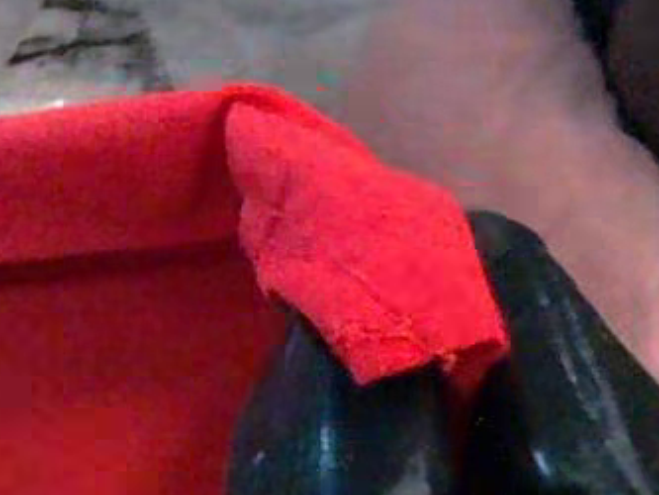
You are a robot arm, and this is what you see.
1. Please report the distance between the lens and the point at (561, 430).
Maybe 6.0 centimetres.
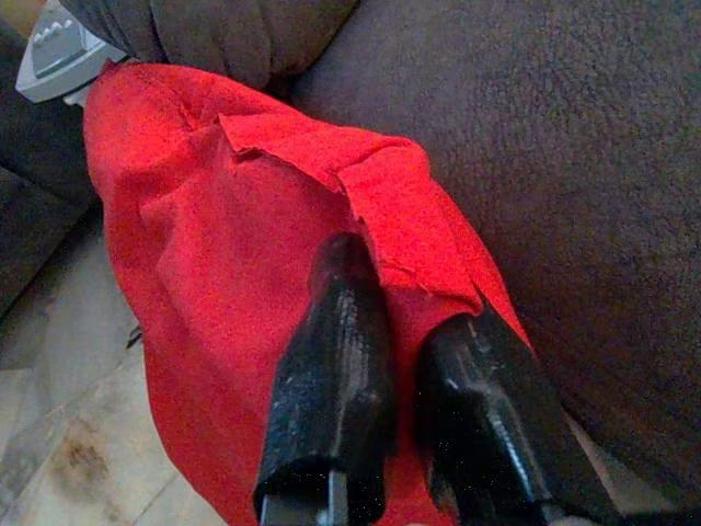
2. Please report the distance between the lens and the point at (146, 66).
Maybe 24.7 centimetres.
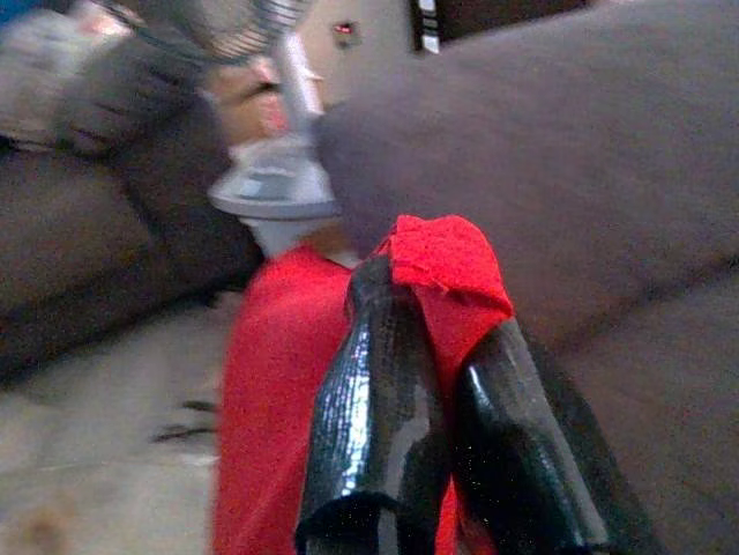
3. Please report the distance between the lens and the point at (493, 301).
Maybe 6.6 centimetres.
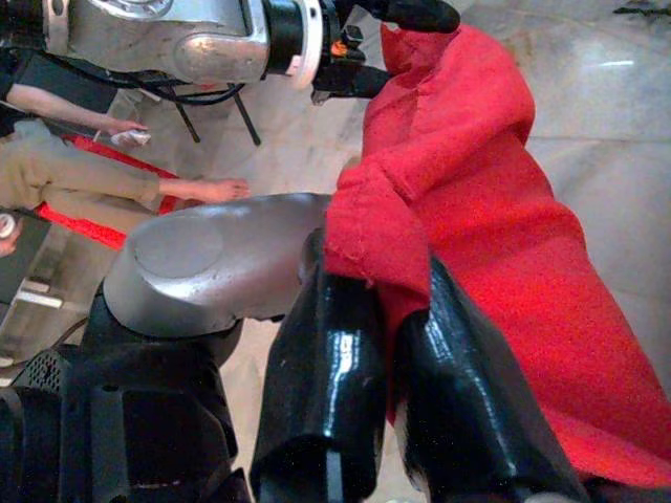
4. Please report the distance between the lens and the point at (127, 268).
Maybe 25.2 centimetres.
